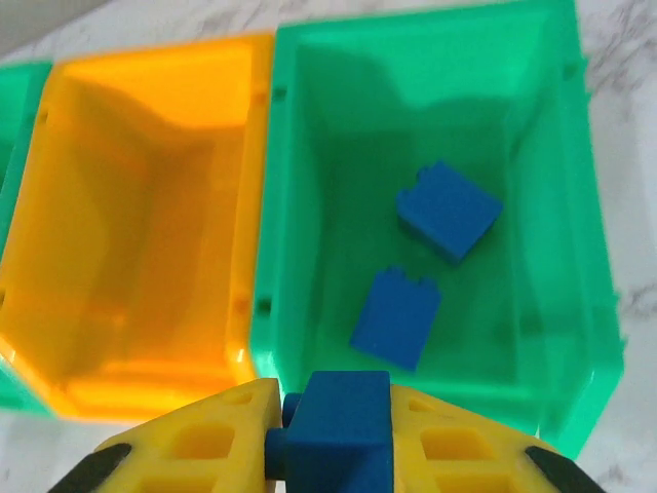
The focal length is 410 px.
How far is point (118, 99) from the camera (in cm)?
21.6
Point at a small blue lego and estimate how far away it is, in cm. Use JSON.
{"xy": [334, 449], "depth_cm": 6.6}
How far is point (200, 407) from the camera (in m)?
0.08
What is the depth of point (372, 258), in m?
0.22
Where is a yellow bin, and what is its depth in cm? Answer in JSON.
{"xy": [128, 267], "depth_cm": 24.3}
